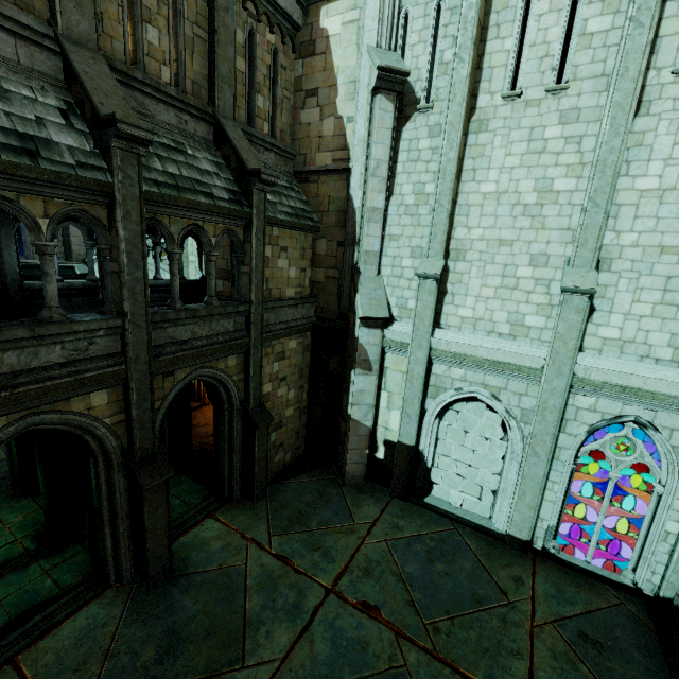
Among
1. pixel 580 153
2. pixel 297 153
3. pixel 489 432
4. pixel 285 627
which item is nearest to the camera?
pixel 285 627

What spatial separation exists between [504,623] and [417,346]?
6.54m

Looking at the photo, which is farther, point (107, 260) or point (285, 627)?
point (285, 627)

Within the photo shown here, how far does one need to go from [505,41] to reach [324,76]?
16.8ft

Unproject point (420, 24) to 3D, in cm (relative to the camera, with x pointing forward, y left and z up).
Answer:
(910, -218, 843)

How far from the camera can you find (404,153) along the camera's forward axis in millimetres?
9805

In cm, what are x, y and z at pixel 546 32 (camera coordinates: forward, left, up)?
(782, -478, 708)

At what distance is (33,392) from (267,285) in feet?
18.7

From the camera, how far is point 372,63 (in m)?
8.93

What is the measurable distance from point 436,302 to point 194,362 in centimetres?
654

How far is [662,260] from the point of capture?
287 inches

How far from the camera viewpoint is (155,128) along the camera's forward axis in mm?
5738

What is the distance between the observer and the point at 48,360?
5.52 meters

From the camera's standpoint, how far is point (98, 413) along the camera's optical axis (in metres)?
6.36

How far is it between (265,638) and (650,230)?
38.2ft

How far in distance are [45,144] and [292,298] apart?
6546 mm

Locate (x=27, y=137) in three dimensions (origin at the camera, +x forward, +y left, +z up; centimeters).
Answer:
(493, 453, 293)

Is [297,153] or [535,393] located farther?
[297,153]

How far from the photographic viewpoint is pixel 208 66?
8.23 meters

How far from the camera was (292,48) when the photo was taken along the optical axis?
10.5m

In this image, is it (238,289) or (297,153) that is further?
(297,153)

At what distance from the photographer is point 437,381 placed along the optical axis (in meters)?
9.98

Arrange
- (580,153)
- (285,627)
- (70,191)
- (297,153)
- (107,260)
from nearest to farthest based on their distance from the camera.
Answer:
(70,191) < (107,260) < (285,627) < (580,153) < (297,153)
